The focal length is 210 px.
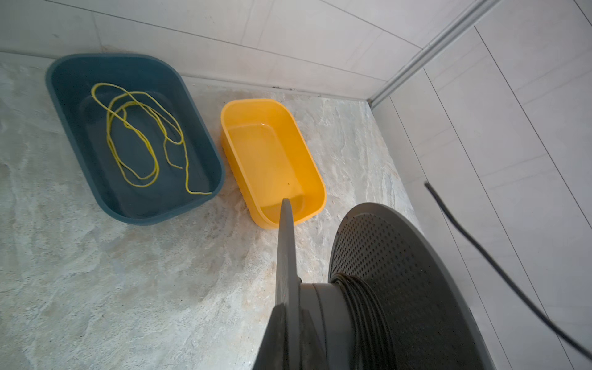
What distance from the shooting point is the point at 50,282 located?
0.252 meters

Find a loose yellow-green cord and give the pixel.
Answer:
[186, 173]

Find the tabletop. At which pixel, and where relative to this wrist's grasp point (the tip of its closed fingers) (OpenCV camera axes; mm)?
(127, 272), offset (-221, 48, 196)

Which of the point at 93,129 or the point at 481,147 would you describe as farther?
the point at 481,147

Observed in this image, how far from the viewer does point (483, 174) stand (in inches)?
23.22

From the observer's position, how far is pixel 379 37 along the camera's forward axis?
0.536 metres

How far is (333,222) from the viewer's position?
1.643 feet

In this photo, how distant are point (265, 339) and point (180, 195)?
327 millimetres

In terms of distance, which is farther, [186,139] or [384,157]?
[384,157]

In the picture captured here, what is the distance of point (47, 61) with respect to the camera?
1.082 ft

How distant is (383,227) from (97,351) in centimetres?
35.5

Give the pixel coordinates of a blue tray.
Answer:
(144,218)

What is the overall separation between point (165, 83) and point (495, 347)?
42.77 inches

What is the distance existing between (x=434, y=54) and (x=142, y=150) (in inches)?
32.12

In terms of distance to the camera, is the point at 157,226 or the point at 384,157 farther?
the point at 384,157

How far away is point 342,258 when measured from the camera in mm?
159

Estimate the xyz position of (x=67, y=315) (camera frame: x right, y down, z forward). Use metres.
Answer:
(-0.265, 0.134, 0.250)

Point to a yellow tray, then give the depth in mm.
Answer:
(312, 166), 439 mm

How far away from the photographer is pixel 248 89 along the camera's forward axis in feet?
1.669

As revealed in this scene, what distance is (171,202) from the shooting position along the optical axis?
338mm

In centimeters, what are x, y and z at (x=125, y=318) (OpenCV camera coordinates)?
(-21.3, 15.0, 27.4)
